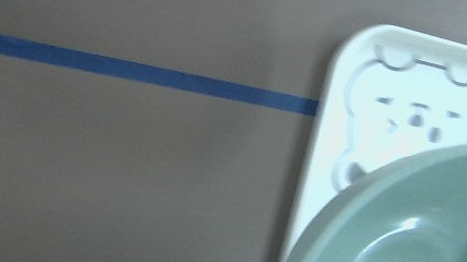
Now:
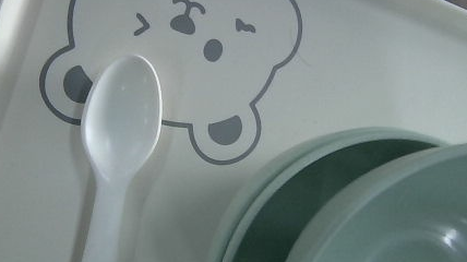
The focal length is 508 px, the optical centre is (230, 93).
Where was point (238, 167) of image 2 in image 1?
hidden
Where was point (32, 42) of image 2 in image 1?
[329, 149]
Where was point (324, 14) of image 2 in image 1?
out of view
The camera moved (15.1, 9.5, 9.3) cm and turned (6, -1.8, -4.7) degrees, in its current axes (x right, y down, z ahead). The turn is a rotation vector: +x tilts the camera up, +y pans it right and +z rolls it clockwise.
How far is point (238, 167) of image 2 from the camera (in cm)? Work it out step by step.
Same point in image 1: hidden, so can't triangulate
Estimated depth ≈ 24.1 cm
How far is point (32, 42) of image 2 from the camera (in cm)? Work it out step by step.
Same point in image 1: (329, 149)
Lens distortion: small
Corrected for the turn = (329, 149) rotated by (-6, 1.8, 4.7) degrees = (340, 213)
Parallax in x = 340 - 32 = 308 px
Pixels from centre = 340 - 230 = 110 px
Depth = (focal length · move right - pixels from centre · move ahead) / parallax = (508 · 15.1 - 110 · 9.3) / 308 = (7670.8 - 1023) / 308 = 6647.8 / 308 = 21.6 cm
